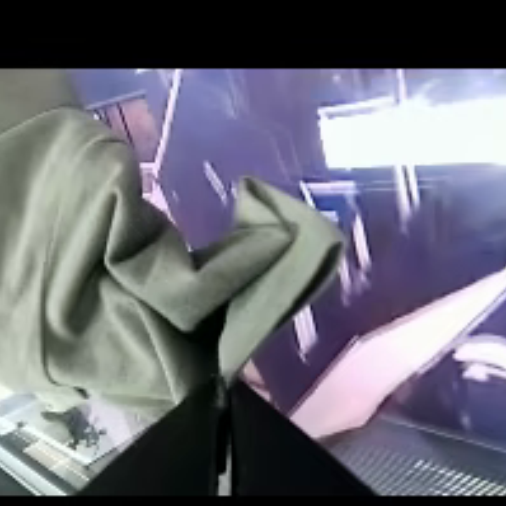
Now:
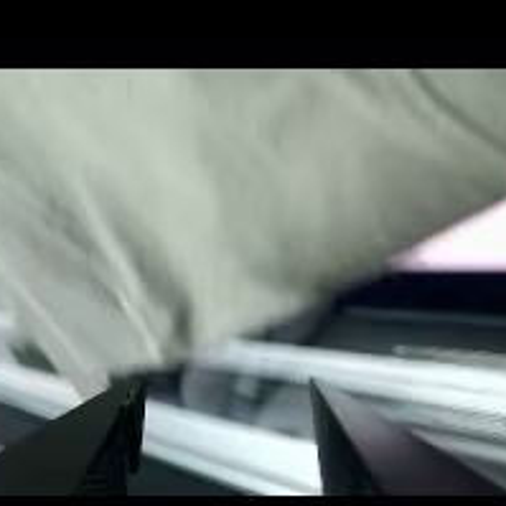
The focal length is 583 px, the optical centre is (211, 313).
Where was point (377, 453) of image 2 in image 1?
on the gripper
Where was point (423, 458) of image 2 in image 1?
on the gripper
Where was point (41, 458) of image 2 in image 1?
on the gripper
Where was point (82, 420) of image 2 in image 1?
on the gripper
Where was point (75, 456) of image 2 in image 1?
on the gripper
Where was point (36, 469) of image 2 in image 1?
on the gripper
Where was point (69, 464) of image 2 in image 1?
on the gripper
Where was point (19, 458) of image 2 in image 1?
on the gripper
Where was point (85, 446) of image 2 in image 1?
on the gripper
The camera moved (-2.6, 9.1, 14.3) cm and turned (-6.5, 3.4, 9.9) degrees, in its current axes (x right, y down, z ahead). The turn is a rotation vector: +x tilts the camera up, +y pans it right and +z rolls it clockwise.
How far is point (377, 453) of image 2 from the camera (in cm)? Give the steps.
Same point in image 1: it moves with the camera, so can't triangulate
Estimated depth ≈ 15.2 cm
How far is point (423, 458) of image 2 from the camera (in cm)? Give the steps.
Same point in image 1: it moves with the camera, so can't triangulate
Estimated depth ≈ 13.9 cm
